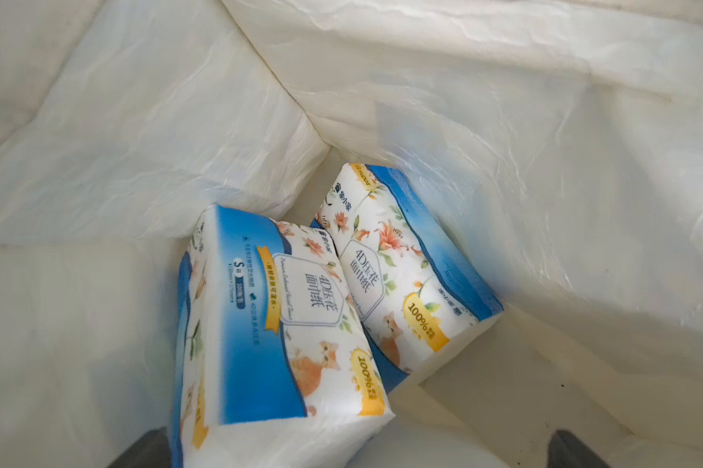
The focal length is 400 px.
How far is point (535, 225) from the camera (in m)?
0.216
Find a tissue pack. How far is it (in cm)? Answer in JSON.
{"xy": [280, 401], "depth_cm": 17.9}
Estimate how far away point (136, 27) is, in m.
0.139
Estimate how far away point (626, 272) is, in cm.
18.2
